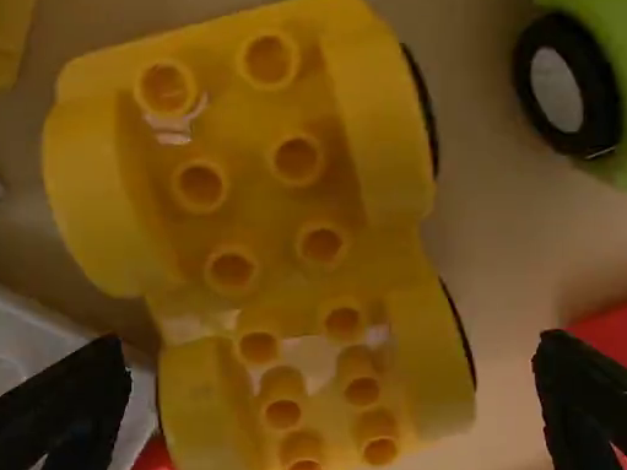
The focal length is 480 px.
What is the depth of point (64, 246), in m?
0.103
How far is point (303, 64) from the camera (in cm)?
7.4
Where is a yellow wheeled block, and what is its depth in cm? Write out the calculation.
Location: (239, 181)
Edges: (108, 293), (431, 207)
Size in pixels = sqrt((431 - 108)^2 + (293 - 207)^2) = 334 px
Physical size: about 5.4 cm
Distance = focal length * physical size / size in pixels = 480 * 5.4 / 334 = 7.8 cm
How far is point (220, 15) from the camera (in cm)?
9.2
